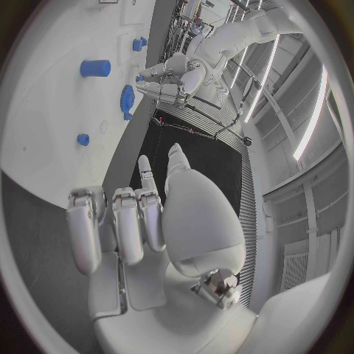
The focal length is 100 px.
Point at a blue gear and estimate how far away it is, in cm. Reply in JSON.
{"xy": [126, 98], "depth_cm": 20.7}
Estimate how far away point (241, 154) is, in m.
1.140
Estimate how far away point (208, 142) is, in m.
1.014
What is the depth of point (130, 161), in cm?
51.7
